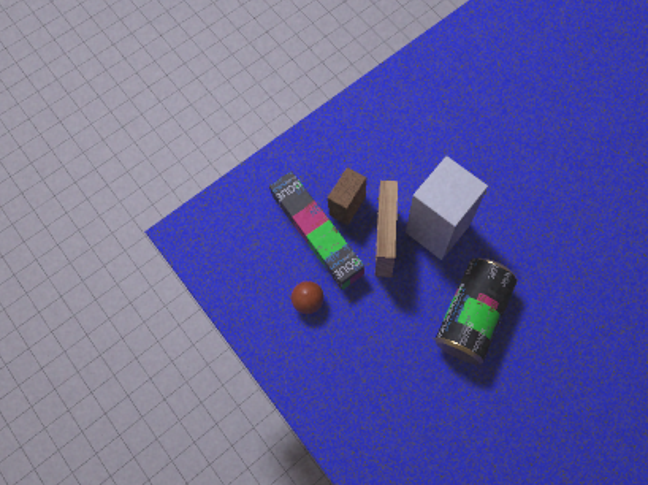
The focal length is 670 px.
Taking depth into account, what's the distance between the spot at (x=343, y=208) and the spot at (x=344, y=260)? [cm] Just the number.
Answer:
7
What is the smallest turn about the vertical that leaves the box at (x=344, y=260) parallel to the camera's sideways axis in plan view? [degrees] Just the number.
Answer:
54
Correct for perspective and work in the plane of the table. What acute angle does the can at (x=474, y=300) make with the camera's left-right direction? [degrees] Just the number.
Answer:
62
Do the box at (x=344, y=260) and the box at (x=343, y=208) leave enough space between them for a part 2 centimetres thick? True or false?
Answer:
False.
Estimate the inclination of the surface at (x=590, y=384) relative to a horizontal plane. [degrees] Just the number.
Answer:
0
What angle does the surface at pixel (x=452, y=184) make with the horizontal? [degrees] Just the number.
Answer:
0
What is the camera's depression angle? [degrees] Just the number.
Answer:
72
